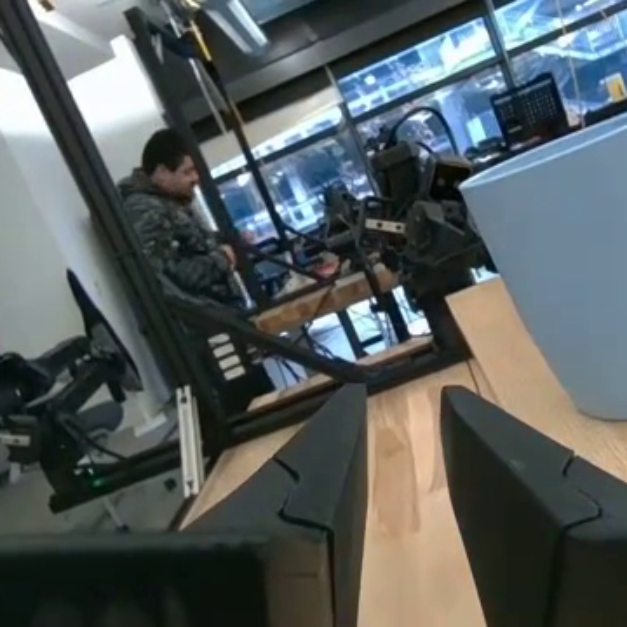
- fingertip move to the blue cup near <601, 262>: 0.066 metres right, 0.006 metres up and 0.081 metres forward.
